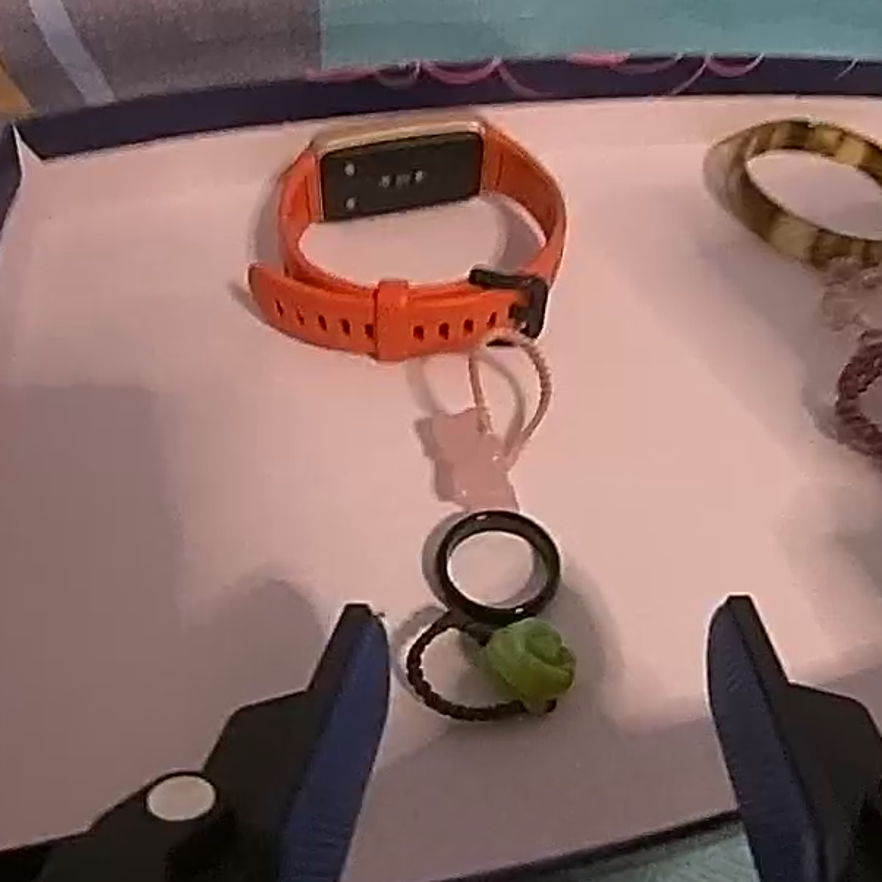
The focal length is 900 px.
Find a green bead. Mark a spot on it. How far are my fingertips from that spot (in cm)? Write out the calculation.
Where the fingertips would meet: pixel (543, 630), depth ≈ 13.1 cm
Green bead: pixel (526, 655), depth ≈ 14.0 cm
Ahead = object depth - fingertip depth = 14.0 - 13.1 = 0.9 cm
Right of the fingertips ≈ -0.3 cm
Down from the fingertips ≈ 0.7 cm
Distance = √(ahead² + right² + down²) = √(0.9² + (-0.3)² + 0.7²) = 1.2 cm
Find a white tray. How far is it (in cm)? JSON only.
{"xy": [176, 490], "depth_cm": 16.2}
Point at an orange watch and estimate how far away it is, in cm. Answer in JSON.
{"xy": [446, 160], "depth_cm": 21.3}
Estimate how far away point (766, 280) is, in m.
0.220
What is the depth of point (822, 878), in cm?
6.7
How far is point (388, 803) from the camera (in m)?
0.130
